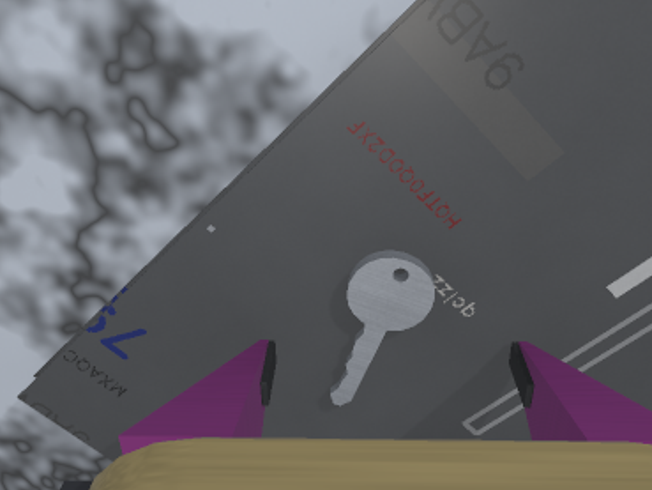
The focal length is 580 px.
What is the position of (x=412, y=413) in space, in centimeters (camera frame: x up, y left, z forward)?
(-4.8, -2.5, 17.1)

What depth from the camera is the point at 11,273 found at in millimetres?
171

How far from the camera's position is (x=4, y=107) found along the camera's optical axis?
0.145 m

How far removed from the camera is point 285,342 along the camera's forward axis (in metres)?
0.162

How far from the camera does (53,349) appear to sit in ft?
0.604

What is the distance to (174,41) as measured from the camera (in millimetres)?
133

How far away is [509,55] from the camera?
0.118 metres

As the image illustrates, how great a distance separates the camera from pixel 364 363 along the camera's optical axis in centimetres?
15.9

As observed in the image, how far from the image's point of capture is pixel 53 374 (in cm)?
17.5
